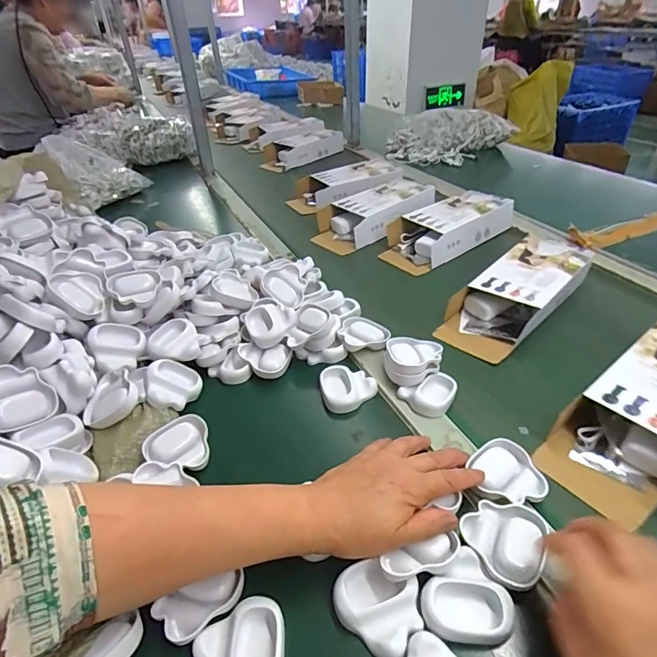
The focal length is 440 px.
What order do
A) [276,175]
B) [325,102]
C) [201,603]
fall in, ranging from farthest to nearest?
[325,102] > [276,175] > [201,603]

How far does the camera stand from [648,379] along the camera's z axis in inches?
16.24

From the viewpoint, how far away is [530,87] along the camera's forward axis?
2362 mm

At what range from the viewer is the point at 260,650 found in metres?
0.298

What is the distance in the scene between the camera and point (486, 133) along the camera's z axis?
115.0 cm

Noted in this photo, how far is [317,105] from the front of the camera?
5.741ft

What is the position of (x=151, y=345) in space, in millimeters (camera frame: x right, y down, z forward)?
(-209, 20, 516)

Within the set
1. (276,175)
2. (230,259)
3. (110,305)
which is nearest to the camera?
(110,305)

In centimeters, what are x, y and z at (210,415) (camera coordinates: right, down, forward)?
(-13.1, 9.6, 48.6)

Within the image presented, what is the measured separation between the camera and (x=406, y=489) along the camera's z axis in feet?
1.111

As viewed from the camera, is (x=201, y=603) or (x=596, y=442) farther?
(x=596, y=442)

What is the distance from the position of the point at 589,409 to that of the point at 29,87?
179.2 centimetres

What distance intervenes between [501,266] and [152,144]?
97.5 centimetres

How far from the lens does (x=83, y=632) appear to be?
0.296 metres

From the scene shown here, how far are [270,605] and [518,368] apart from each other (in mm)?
359

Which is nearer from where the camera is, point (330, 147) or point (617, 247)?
point (617, 247)

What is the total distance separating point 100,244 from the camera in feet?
1.914

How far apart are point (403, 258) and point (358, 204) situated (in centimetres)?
14.4

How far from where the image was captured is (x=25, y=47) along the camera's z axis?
51.24 inches

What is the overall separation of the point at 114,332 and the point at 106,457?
151 mm

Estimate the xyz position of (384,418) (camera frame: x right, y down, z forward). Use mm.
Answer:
(60, 96, 467)

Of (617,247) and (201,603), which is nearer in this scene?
(201,603)

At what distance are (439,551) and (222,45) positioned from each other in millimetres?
2572
